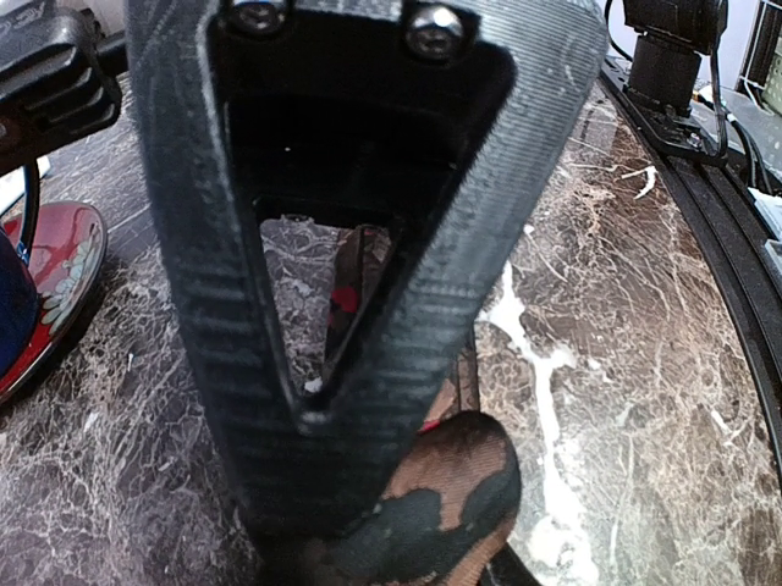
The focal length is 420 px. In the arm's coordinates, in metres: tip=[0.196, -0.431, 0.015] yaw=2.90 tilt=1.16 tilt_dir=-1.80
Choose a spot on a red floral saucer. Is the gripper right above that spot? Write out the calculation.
Red floral saucer: at (71, 237)
Going straight down, the gripper lands at: (390, 516)
Error right in the picture ~ -0.172 m
Error up in the picture ~ 0.126 m
Picture right, in the arm's axes = (cos(yaw), sin(yaw)) = (cos(2.90), sin(2.90)) = (-0.971, 0.239)
Picture up, in the arm's axes = (-sin(yaw), cos(yaw)) = (-0.239, -0.971)
Move = error right * picture right + error up * picture up = -0.172 * (-0.971, 0.239) + 0.126 * (-0.239, -0.971) = (0.137, -0.163) m
Goal = tip + move = (0.196, -0.431) + (0.137, -0.163) = (0.333, -0.594) m
Distance to move = sqrt(0.137**2 + (-0.163)**2) = 0.213 m
Lined up (within 0.02 m)? 0.213 >= 0.02, so no
